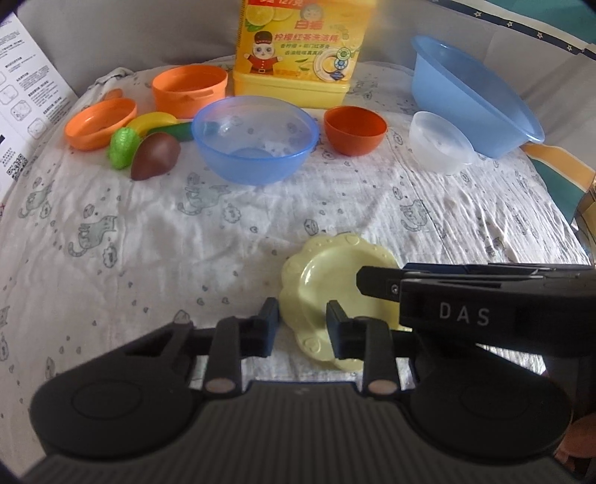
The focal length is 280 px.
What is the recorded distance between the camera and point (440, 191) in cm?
27.8

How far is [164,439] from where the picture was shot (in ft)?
0.129

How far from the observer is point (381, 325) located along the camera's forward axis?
0.315ft

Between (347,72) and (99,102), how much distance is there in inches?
13.01

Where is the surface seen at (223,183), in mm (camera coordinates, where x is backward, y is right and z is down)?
(-226, -65, -47)

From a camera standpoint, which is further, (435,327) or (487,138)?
(487,138)

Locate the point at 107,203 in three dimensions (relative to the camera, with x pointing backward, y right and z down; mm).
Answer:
(-193, -165, -31)

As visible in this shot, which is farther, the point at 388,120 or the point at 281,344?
the point at 388,120

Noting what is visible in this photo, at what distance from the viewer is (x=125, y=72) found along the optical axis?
13.13 inches

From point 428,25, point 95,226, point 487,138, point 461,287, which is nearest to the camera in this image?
point 461,287

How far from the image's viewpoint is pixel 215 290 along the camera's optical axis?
17.0 cm

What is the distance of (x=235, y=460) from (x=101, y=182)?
0.256 meters

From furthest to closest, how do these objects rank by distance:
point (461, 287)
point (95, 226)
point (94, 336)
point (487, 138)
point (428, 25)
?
point (428, 25) > point (487, 138) > point (95, 226) > point (94, 336) > point (461, 287)

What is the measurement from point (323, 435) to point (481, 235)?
0.285 meters

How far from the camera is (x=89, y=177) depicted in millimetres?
204

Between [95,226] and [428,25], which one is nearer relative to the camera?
[95,226]

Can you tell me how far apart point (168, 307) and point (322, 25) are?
30.6 centimetres

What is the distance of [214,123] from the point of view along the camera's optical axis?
0.220 m

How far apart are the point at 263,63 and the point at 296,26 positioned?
5.9 centimetres

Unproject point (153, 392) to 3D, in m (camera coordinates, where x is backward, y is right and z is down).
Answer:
(-0.052, -0.035, 0.037)

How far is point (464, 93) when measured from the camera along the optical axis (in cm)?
27.4

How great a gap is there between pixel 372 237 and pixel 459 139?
0.702 ft

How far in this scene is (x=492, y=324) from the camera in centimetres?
6.5
